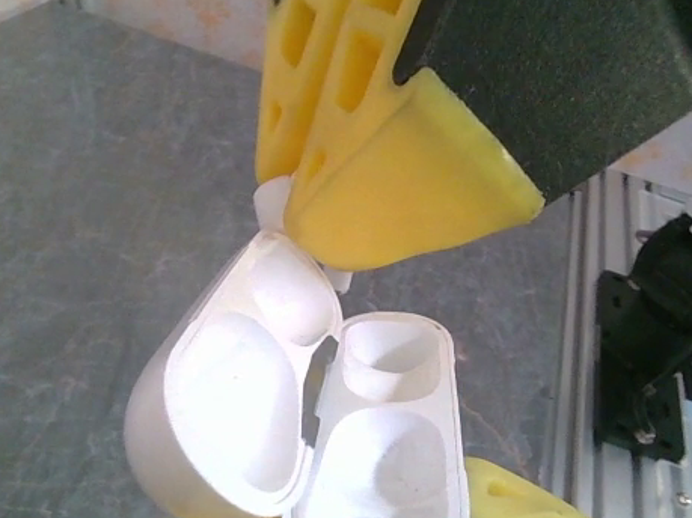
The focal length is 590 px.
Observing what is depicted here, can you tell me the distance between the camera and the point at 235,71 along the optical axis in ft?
2.441

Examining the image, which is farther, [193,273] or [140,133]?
[140,133]

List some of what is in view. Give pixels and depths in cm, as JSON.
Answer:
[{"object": "open charging case", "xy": [341, 455], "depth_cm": 7.4}]

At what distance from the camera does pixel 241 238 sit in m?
0.528

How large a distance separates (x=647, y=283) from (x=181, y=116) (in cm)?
48.8

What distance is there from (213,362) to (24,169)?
0.557 m

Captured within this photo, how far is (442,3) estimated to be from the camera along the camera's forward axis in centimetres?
7.1

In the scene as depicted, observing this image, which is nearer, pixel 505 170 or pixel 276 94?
pixel 505 170

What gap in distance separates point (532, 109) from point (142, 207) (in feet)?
1.636

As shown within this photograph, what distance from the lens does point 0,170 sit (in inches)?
21.11

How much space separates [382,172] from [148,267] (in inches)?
17.02

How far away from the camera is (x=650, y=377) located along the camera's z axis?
0.467 meters

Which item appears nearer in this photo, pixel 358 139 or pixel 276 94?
pixel 358 139

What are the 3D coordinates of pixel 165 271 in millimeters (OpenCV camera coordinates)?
(-146, 11, 483)

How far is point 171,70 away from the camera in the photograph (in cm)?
71.8

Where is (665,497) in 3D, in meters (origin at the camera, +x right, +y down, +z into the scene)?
(0.231, 0.172, 0.411)

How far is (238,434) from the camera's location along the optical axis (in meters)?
0.064

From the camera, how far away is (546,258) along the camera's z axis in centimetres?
58.8
